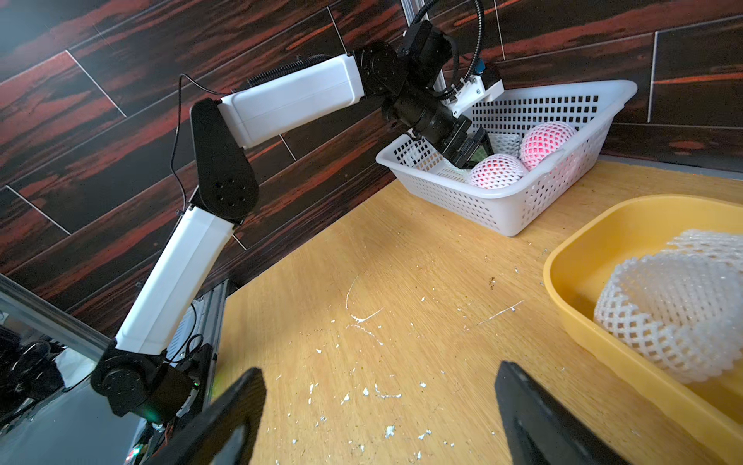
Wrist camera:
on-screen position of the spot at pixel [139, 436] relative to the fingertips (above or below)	below
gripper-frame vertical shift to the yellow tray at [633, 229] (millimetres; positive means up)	-31
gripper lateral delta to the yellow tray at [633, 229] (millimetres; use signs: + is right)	262
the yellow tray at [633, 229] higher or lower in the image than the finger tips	higher
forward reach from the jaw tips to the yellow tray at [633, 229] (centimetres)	17.8
